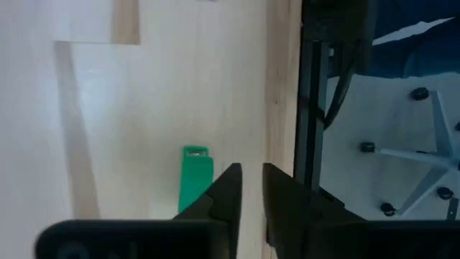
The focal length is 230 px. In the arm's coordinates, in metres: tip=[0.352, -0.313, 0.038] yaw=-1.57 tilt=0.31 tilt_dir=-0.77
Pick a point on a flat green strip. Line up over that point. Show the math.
Flat green strip: at (195, 179)
Going straight down, the gripper lands at: (232, 152)
Gap right in the picture ~ -0.025 m
Gap up in the picture ~ -0.010 m
Picture right, in the arm's axes = (cos(yaw), sin(yaw)) = (cos(-1.57), sin(-1.57)) = (0.001, -1.000)
Picture up, in the arm's axes = (-sin(yaw), cos(yaw)) = (1.000, 0.001)
Move = gap right * picture right + gap up * picture up = -0.025 * (0.001, -1.000) + (-0.010) * (1.000, 0.001) = (-0.010, 0.025) m
New position = tip + move = (0.352, -0.313) + (-0.010, 0.025) = (0.342, -0.288) m
Length of the move = sqrt((-0.010)**2 + 0.025**2) = 0.027 m
Lined up before moving (within 0.02 m)? 0.027 >= 0.02, so no
